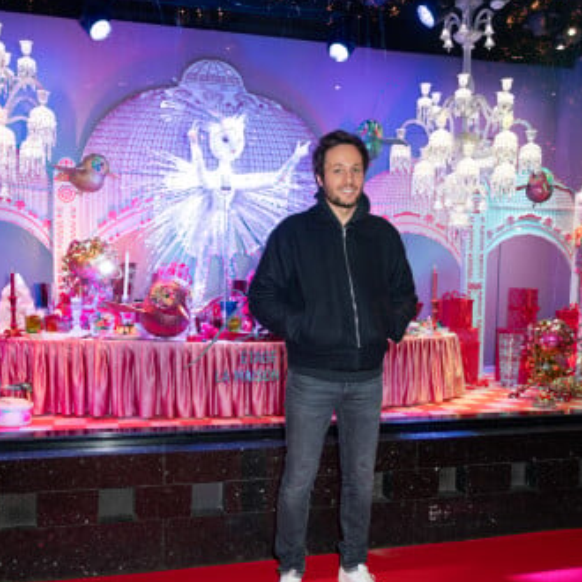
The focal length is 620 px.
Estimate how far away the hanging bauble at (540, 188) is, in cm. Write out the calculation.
Endpoints: (540, 168), (540, 204)
True size ~ 27.2 cm
Apparent size = 204 - 168 = 36 px
Depth = focal length * true size / apparent size = 620 * 27.2 / 36 = 468.4 cm
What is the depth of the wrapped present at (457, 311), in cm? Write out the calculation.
Endpoints: (456, 291), (456, 332)
True size ~ 32.8 cm
Apparent size = 332 - 291 = 41 px
Depth = focal length * true size / apparent size = 620 * 32.8 / 41 = 496.0 cm
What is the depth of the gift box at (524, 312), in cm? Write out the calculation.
Endpoints: (522, 287), (522, 331)
True size ~ 32.7 cm
Apparent size = 331 - 287 = 44 px
Depth = focal length * true size / apparent size = 620 * 32.7 / 44 = 460.8 cm
